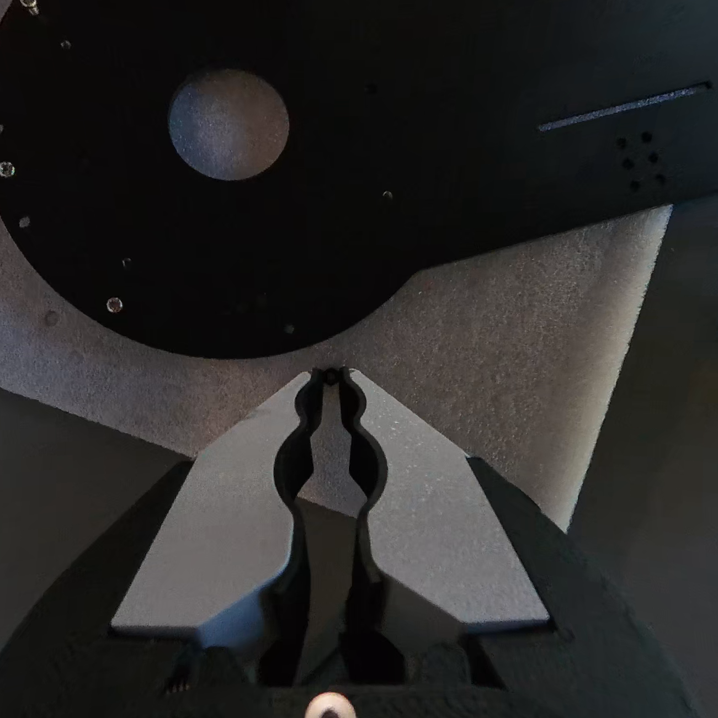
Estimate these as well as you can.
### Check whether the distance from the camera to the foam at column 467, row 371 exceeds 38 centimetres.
no

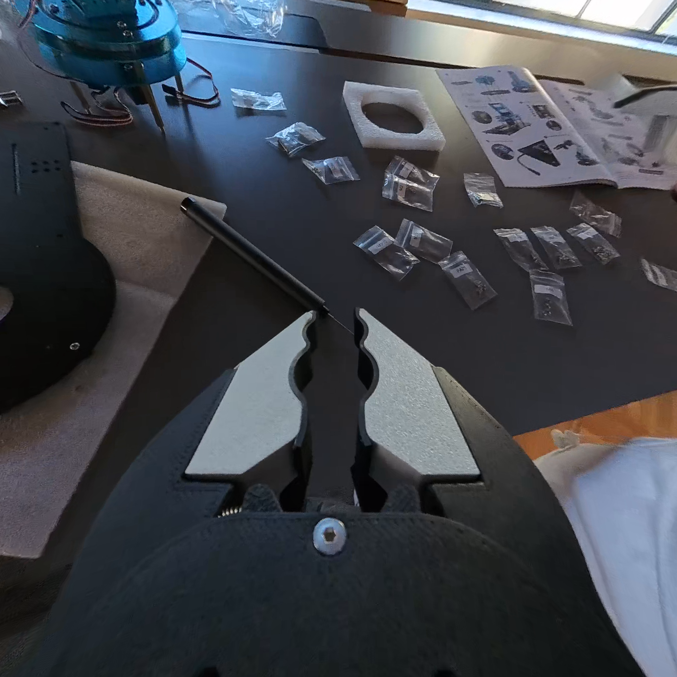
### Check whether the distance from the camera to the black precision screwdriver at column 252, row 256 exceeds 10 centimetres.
yes

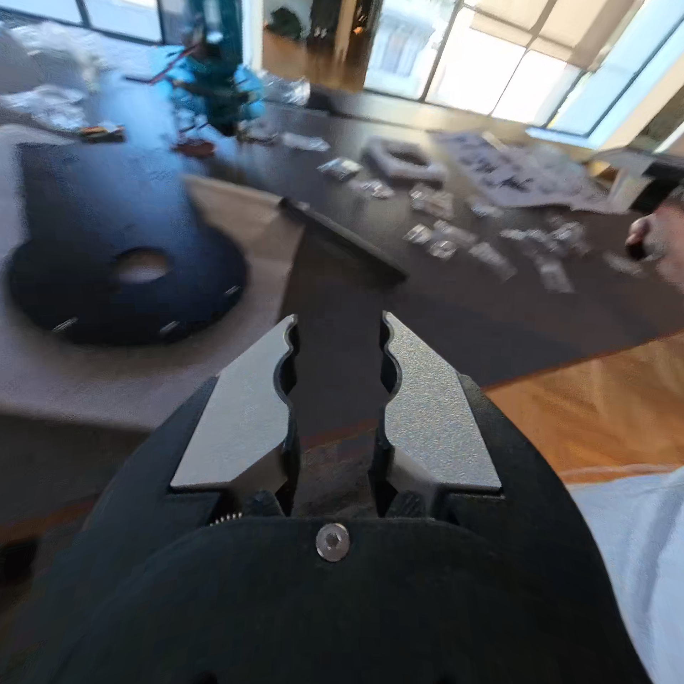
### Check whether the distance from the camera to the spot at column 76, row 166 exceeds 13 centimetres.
yes

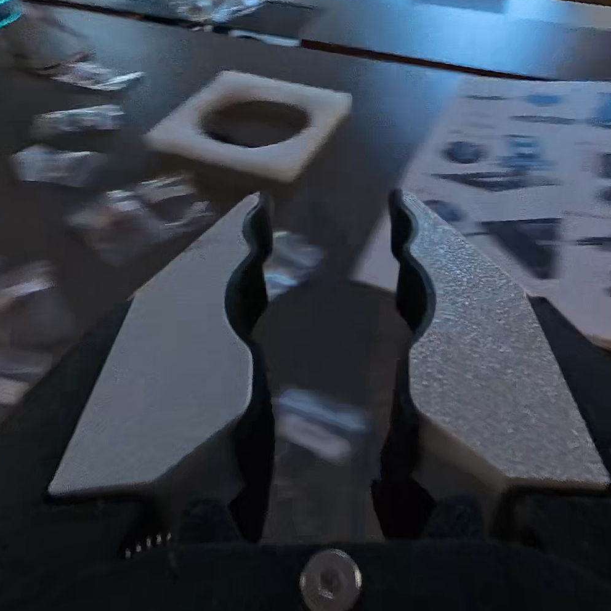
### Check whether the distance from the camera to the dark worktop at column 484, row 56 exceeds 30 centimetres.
yes

